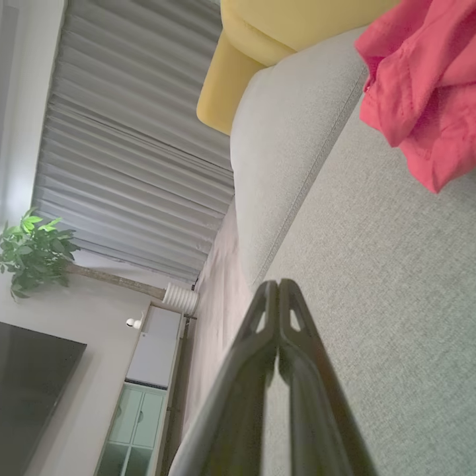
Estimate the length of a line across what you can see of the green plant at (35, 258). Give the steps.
Actual span ~ 72.5 cm
Opposite edges: (23, 216), (44, 285)
Apparent span = sqrt((44 - 23)**2 + (285 - 216)**2) = 72 px
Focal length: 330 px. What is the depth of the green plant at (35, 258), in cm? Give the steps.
Depth = focal length * actual span / apparent span = 330 * 72.5 / 72 = 332.3 cm
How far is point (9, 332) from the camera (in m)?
2.551
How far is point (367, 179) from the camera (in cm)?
26.7
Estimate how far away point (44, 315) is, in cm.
290.1
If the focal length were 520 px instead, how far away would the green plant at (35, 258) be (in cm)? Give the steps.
Depth = focal length * actual span / apparent span = 520 * 72.5 / 72 = 523.6 cm
